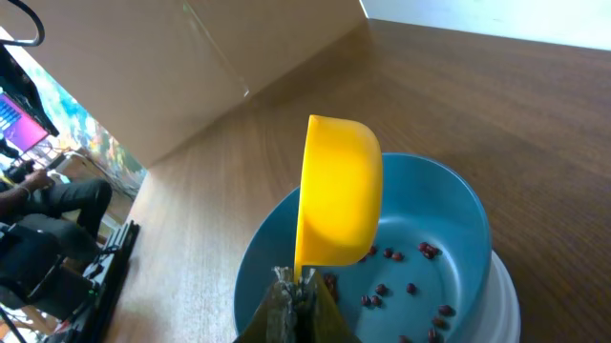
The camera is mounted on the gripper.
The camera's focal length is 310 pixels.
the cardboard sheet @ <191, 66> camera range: 86.7 cm
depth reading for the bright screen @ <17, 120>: 207.4 cm
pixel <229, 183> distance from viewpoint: 58.1 cm
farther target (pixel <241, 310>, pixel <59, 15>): pixel <59, 15>
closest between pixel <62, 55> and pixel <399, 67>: pixel <399, 67>
